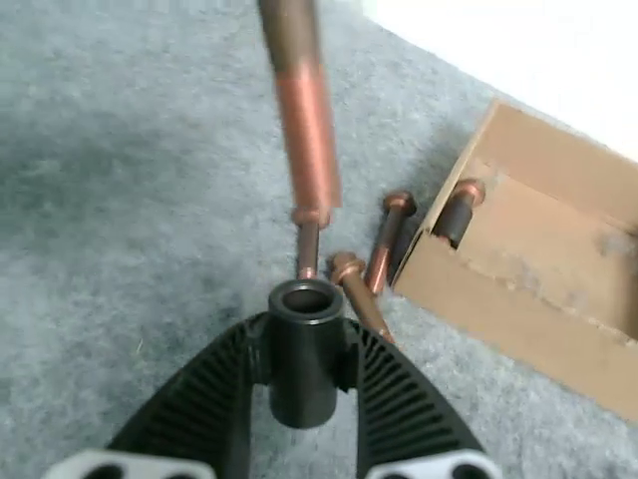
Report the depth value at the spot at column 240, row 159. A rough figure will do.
I'd estimate 11 inches.
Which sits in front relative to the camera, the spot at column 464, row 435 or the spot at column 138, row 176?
The spot at column 464, row 435.
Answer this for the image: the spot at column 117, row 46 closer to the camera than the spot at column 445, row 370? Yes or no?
No
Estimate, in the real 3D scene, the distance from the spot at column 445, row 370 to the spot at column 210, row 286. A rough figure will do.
Close to 5 inches.
